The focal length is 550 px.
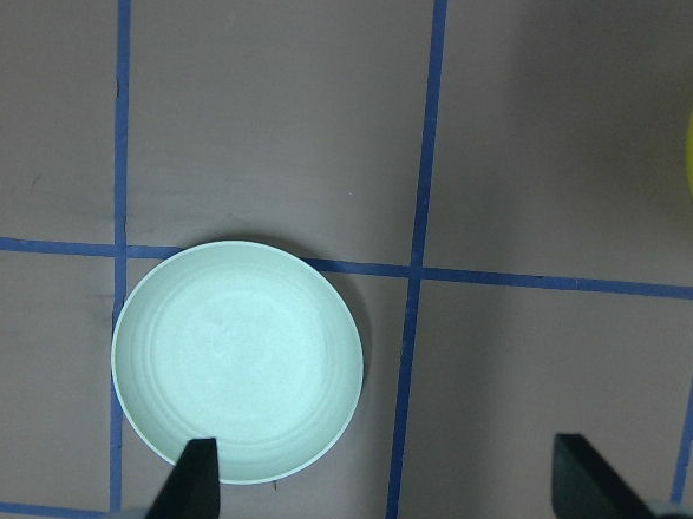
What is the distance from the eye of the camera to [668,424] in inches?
18.33

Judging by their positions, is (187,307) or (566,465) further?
(187,307)

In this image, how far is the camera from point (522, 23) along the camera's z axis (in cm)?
41.8

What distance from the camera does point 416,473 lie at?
47.5 cm

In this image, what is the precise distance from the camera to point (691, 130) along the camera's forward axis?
42.4 cm

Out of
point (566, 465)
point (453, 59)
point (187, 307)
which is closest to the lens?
point (566, 465)

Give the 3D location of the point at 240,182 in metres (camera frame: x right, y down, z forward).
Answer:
(-0.086, -0.062, 0.438)

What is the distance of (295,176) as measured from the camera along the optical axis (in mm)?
437

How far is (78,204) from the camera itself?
17.43 inches

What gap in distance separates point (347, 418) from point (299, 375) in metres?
0.054

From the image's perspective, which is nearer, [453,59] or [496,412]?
[453,59]

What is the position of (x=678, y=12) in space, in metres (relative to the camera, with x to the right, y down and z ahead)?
(0.254, -0.190, 0.415)

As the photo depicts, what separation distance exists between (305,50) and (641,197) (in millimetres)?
291

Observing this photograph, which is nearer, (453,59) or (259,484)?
(453,59)

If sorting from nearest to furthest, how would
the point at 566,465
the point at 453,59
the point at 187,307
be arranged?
the point at 566,465 < the point at 453,59 < the point at 187,307

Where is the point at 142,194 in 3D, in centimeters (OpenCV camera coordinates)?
(-16.6, -5.3, 44.1)

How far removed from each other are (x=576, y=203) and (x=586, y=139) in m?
0.050

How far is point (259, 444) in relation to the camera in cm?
46.4

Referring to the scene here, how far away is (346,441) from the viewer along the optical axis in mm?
471

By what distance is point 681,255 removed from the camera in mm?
443

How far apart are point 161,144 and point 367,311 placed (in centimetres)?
21.5

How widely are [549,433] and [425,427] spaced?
0.105 metres

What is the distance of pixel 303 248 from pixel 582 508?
33.5 centimetres
